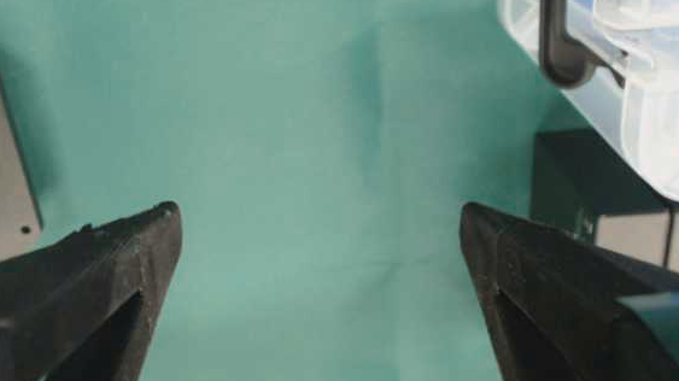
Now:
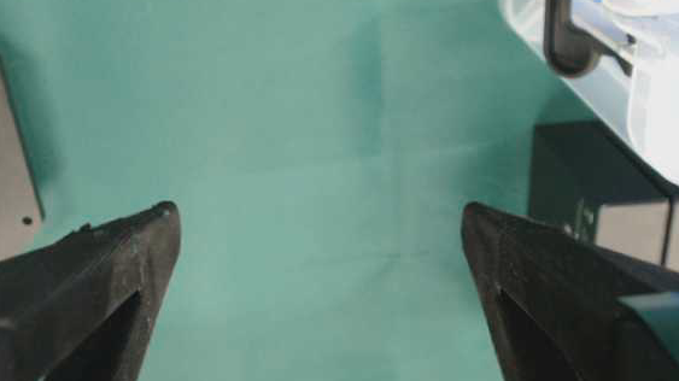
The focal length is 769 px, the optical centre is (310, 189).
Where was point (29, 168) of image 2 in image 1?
[27, 177]
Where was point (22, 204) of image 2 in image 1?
[20, 213]
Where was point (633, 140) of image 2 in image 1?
[626, 151]
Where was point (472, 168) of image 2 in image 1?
[472, 176]
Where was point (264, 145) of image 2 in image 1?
[263, 153]
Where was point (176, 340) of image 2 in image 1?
[176, 348]
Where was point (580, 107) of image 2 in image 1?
[578, 117]
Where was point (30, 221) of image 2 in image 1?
[29, 230]
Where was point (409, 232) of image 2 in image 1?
[409, 240]
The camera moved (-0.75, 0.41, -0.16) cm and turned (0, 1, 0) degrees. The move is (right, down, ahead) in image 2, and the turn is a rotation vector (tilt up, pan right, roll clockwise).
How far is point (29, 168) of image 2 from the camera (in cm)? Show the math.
Match in image 1: (27, 177)
Lens distortion: small
With the camera's turn undone = (27, 177) rotated by (0, -1, 0) degrees = (12, 177)
Parallax in x = 12 − 29 = -17 px
Pixels from centre = 12 − 310 = -298 px
Depth = (focal length × move right − pixels from centre × move ahead) ÷ parallax = (769 × (-0.75) − (-298) × (-0.16)) ÷ (-17) = (-576.75 − 47.68) ÷ (-17) = -624.43 ÷ (-17) = 36.7 cm
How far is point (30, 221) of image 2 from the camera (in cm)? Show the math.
Match in image 1: (29, 230)
Lens distortion: small
With the camera's turn undone = (29, 230) rotated by (0, -1, 0) degrees = (14, 230)
Parallax in x = 14 − 30 = -16 px
Pixels from centre = 14 − 310 = -296 px
Depth = (focal length × move right − pixels from centre × move ahead) ÷ parallax = (769 × (-0.75) − (-296) × (-0.16)) ÷ (-16) = (-576.75 − 47.36) ÷ (-16) = -624.11 ÷ (-16) = 39.0 cm
